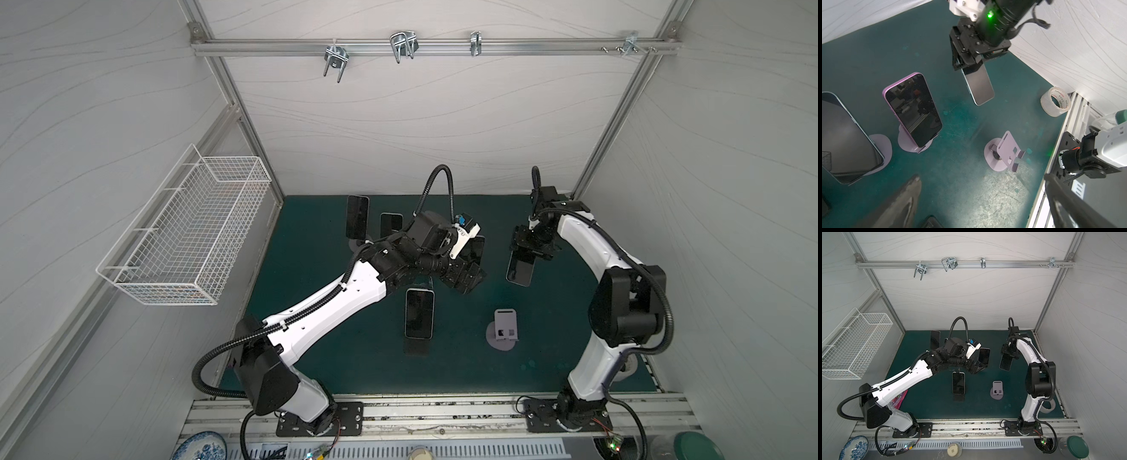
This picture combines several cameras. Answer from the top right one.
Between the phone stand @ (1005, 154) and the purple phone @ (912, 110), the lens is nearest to the purple phone.
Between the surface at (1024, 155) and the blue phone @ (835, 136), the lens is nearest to the blue phone @ (835, 136).
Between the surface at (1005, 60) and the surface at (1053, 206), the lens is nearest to the surface at (1053, 206).
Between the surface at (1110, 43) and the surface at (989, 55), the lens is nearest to the surface at (989, 55).
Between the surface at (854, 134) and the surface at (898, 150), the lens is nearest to the surface at (854, 134).
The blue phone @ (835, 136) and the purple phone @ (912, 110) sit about 12 cm from each other.
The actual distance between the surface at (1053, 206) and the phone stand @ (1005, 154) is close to 22 cm.
